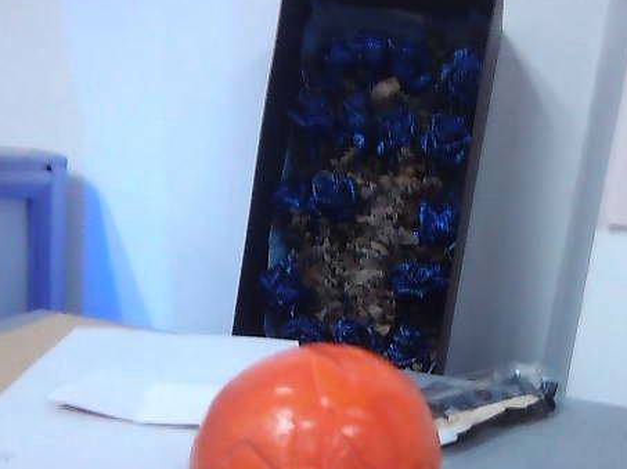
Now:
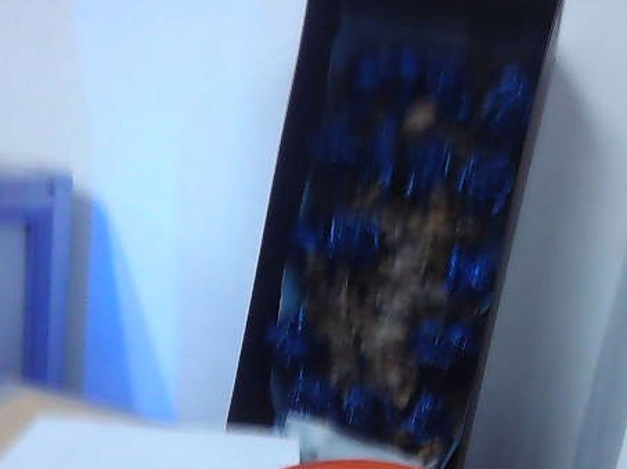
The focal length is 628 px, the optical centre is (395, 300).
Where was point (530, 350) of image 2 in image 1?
[494, 294]
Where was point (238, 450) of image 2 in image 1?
[244, 346]
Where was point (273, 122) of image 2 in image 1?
[252, 99]
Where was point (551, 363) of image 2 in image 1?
[513, 303]
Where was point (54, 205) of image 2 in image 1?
[52, 181]
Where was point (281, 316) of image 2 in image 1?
[271, 263]
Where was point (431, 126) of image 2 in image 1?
[396, 93]
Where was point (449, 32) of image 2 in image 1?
[408, 8]
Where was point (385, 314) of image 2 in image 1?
[364, 256]
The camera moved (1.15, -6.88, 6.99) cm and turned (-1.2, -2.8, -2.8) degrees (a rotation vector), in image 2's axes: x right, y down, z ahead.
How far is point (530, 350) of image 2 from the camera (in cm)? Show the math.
Same point in image 1: (494, 294)
Lens distortion: small
With the camera's turn undone = (494, 294) rotated by (1.2, 2.8, 2.8) degrees = (526, 286)
Disparity in y = 286 - 350 = -64 px
Pixels from centre = 286 - 300 = -14 px
Depth = (focal length * move down - pixels from centre * move ahead) / disparity = (628 * (-6.88) - (-14) * 6.99) / (-64) = (-4320.64 - (-97.86)) / (-64) = -4222.78 / (-64) = 66.0 cm
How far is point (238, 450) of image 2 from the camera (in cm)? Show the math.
Same point in image 1: (244, 346)
Lens distortion: small
With the camera's turn undone = (244, 346) rotated by (1.2, 2.8, 2.8) degrees = (275, 326)
Disparity in y = 326 - 450 = -124 px
Pixels from centre = 326 - 300 = 26 px
Depth = (focal length * move down - pixels from centre * move ahead) / disparity = (628 * (-6.88) - 26 * 6.99) / (-124) = (-4320.64 - 181.74) / (-124) = -4502.38 / (-124) = 36.3 cm
